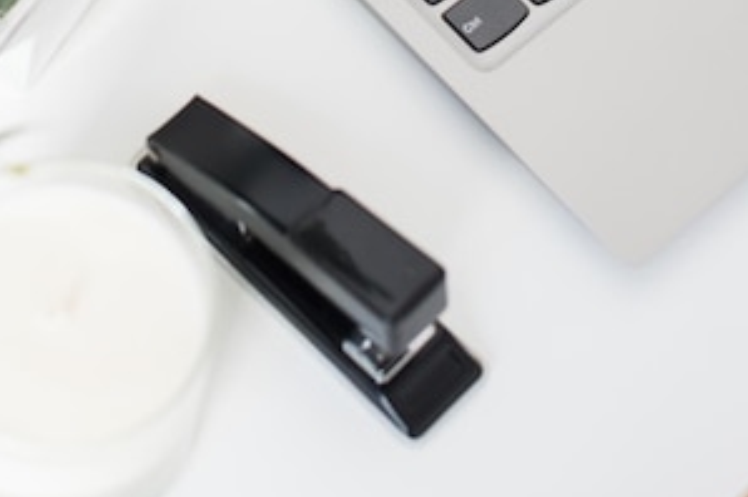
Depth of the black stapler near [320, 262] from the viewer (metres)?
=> Estimated at 1.031 metres.
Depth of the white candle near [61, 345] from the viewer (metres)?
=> Estimated at 0.987 metres.
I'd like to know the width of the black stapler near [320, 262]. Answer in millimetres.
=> About 43 millimetres across.
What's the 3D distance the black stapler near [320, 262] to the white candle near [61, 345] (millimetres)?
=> Somewhere around 92 millimetres.
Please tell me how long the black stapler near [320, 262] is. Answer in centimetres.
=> Around 12.9 centimetres, longest side.
